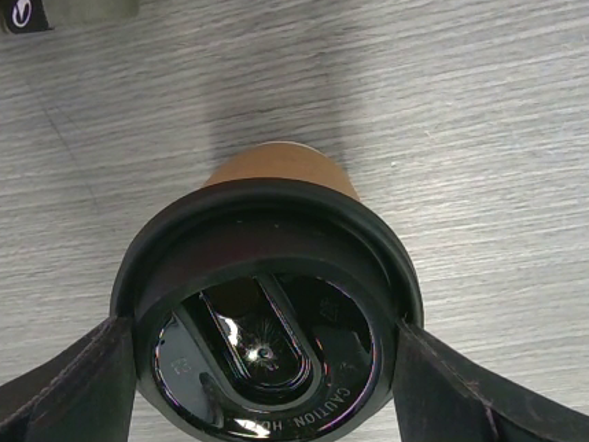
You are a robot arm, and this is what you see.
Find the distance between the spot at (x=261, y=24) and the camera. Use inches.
Roughly 8.1 inches.

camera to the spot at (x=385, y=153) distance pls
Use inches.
Roughly 8.9 inches.

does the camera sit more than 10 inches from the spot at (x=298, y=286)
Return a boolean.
False

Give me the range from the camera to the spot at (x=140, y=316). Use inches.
Roughly 5.4 inches.

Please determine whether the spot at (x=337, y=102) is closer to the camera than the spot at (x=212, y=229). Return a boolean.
False

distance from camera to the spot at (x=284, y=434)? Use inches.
Roughly 6.1 inches.

